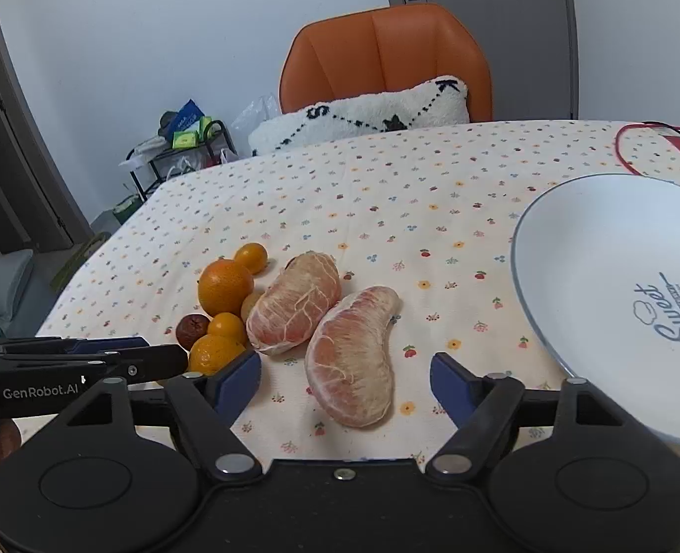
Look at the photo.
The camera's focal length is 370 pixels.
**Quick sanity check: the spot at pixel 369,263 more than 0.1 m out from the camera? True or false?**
true

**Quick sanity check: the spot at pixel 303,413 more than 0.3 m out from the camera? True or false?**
false

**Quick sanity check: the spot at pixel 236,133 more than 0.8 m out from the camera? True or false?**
true

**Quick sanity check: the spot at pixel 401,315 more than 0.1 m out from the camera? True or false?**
true

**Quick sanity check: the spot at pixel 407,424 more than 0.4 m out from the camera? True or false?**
false

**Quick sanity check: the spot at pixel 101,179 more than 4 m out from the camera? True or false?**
false

